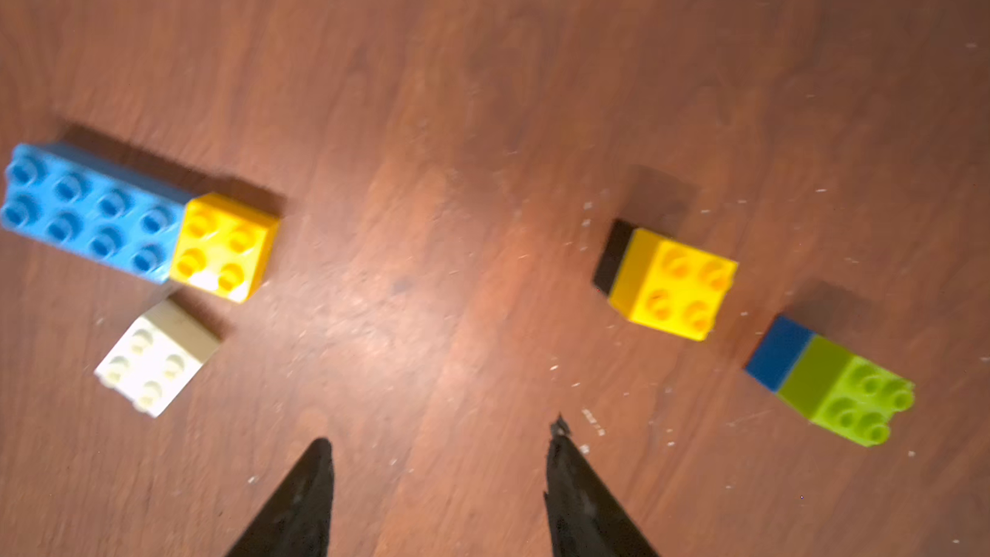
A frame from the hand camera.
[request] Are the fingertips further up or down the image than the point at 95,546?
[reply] Up
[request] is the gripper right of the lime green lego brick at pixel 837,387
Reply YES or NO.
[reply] NO
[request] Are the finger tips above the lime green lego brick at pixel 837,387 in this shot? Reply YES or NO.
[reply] NO
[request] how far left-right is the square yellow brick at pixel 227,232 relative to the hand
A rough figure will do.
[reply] Left: 4in
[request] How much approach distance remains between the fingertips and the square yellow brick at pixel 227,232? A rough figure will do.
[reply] About 3in
